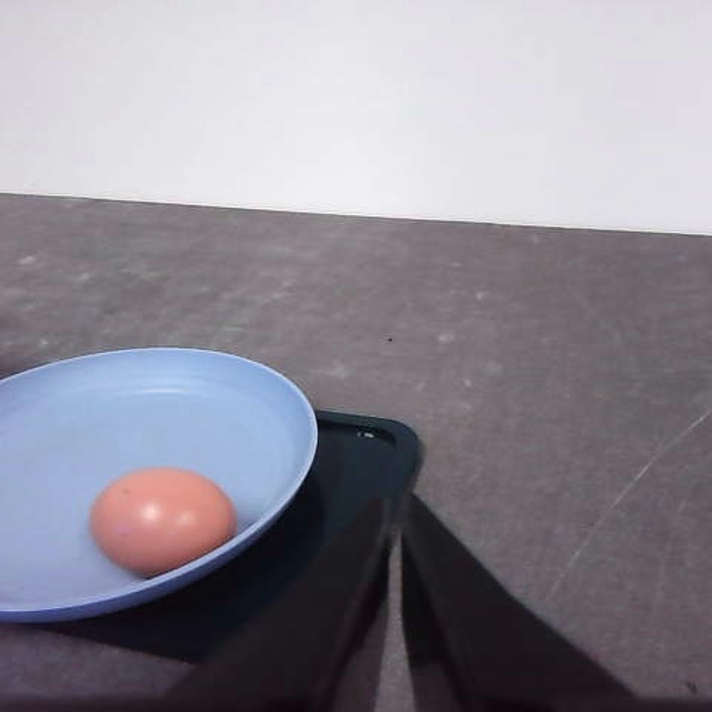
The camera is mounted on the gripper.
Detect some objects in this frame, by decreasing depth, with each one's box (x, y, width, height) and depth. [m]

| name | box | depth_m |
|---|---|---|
| black tray | [40, 411, 381, 252] | 0.357 |
| pink egg | [90, 467, 146, 110] | 0.263 |

